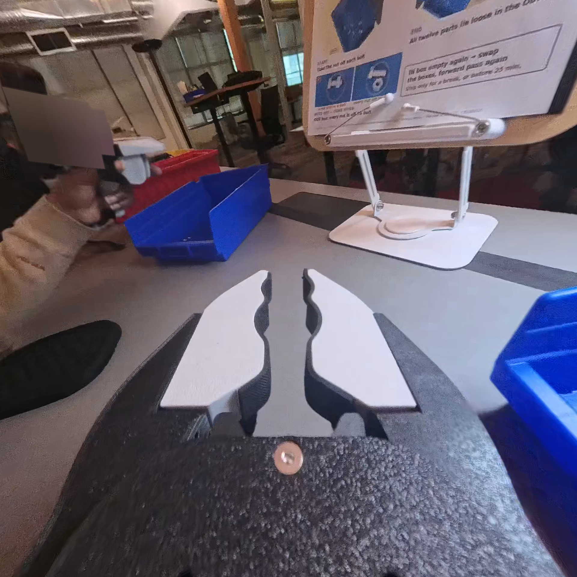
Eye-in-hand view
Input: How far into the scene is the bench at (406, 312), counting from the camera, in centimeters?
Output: Roughly 28.2 cm.
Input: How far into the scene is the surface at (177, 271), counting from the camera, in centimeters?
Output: Roughly 49.1 cm.
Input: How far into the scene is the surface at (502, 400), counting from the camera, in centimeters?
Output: Roughly 19.4 cm.
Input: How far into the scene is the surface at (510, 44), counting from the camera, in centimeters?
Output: Roughly 21.2 cm.
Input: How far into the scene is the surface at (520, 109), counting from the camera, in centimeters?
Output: Roughly 21.8 cm.
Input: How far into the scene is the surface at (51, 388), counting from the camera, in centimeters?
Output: Roughly 29.3 cm.
